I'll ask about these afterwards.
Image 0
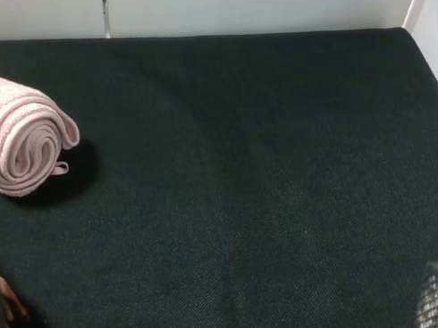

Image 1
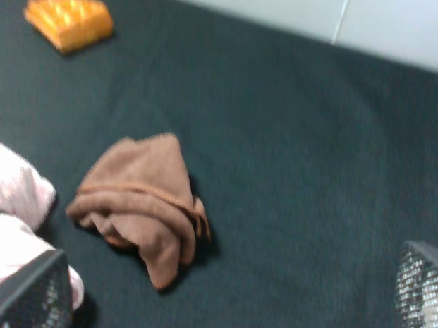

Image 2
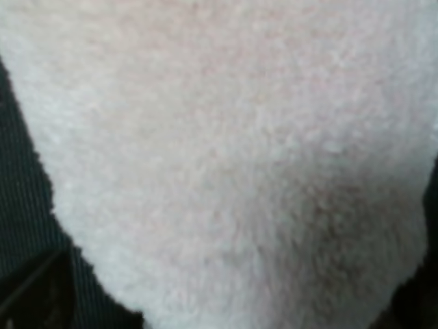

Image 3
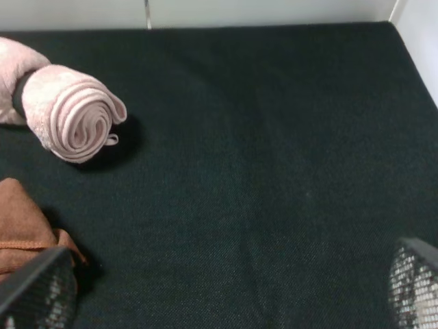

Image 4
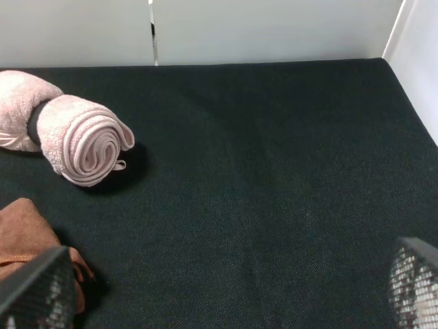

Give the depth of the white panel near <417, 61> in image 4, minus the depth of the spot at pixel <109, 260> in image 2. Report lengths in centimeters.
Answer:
55.5 centimeters.
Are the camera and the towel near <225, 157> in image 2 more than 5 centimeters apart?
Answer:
Yes.
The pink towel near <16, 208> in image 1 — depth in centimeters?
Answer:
37.2 centimeters.
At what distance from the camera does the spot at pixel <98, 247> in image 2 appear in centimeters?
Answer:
7.3 centimeters.
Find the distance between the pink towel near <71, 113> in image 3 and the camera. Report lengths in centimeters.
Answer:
41.3 centimeters.
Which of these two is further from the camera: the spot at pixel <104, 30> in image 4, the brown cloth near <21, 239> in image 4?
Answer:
The spot at pixel <104, 30> in image 4.
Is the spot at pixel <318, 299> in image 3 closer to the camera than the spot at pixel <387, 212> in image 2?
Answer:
No.
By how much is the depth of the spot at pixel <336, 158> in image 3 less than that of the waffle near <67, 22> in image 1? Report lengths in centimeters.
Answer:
7.5 centimeters.
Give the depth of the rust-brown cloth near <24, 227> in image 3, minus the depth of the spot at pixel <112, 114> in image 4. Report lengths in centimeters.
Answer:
-12.9 centimeters.
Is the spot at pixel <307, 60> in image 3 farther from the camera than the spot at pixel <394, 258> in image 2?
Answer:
Yes.
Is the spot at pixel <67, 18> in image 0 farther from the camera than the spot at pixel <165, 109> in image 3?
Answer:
Yes.
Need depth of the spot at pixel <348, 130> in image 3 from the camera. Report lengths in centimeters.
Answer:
51.5 centimeters.
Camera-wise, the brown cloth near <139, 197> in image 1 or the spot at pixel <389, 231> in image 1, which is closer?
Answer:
The brown cloth near <139, 197> in image 1.
